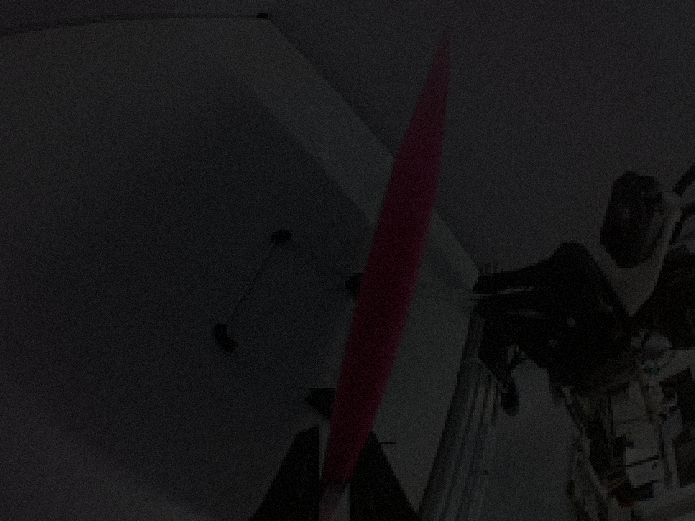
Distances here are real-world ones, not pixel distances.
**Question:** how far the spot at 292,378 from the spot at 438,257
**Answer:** They're about 40.5 cm apart.

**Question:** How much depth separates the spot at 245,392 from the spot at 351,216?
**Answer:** By about 22.7 cm.

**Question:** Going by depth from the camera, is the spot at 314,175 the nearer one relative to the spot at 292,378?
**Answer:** no

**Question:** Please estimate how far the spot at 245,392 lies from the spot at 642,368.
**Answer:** It comes to 321.6 cm.

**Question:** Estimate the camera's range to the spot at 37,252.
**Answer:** 21.3 cm or so.

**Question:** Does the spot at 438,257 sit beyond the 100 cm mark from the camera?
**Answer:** no

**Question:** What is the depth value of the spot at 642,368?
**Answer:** 215.1 cm, roughly.

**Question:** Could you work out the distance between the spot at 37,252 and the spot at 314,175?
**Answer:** I get 36.2 cm.

